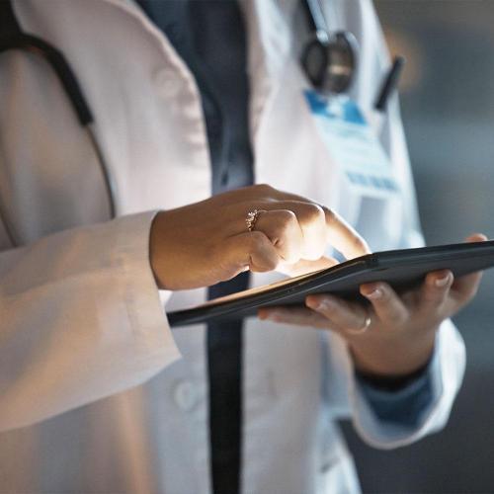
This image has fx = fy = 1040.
[request] Guess how far the id badge is from the lens. (in cm) Leave out the unit.
[reply] 93.9
[request] Compute the real length of the cuff of sleeve at (x=144, y=292). (in cm) Leave out the unit.
[reply] 11.3
[request] how wide would u say the stethoscope chest piece is
(in cm) Leave out the unit.
[reply] 4.9
[request] Which is farther away in this picture, the stethoscope chest piece or the cuff of sleeve at (x=144, y=292)?
[reply] stethoscope chest piece
[request] what is distance between the cuff of sleeve at (x=144, y=292) and the stethoscope chest piece at (x=330, y=60)
(in cm) Leave out the unit.
[reply] 30.1
